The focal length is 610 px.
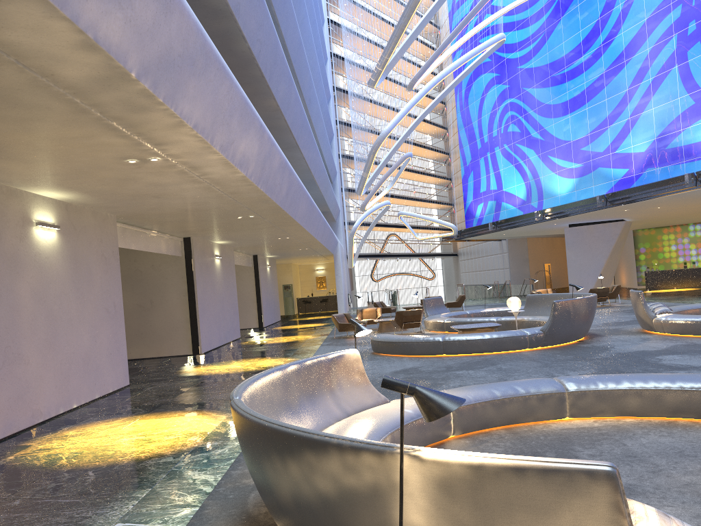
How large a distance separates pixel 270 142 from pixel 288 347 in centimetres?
870

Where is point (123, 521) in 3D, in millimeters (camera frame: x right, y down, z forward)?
(-1737, 1819, 4644)

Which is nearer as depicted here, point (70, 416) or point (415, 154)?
point (70, 416)

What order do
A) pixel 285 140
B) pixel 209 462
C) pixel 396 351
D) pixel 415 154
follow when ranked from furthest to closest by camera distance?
pixel 415 154
pixel 285 140
pixel 396 351
pixel 209 462

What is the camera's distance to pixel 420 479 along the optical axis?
7.74 feet

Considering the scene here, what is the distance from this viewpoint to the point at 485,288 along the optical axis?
53908 millimetres

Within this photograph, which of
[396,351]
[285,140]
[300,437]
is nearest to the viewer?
[300,437]

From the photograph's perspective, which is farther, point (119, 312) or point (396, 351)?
point (396, 351)

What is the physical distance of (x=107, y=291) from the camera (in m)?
11.6

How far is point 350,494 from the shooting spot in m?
2.62

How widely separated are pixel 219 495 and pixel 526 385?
3.45 meters

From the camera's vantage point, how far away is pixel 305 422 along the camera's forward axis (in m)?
5.26

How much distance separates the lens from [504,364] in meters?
10.9

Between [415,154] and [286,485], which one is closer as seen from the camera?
[286,485]

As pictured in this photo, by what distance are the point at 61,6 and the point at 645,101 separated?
27373mm

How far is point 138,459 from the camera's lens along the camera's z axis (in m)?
6.42

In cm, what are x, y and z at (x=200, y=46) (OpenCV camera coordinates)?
(-145, -230, 587)

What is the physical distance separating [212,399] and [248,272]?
19056mm

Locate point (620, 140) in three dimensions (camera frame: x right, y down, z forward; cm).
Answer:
(1234, -653, 2773)

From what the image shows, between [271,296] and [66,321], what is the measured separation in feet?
70.0

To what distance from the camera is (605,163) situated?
28807mm

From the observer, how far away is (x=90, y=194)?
974 cm

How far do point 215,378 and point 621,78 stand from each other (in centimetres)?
2399
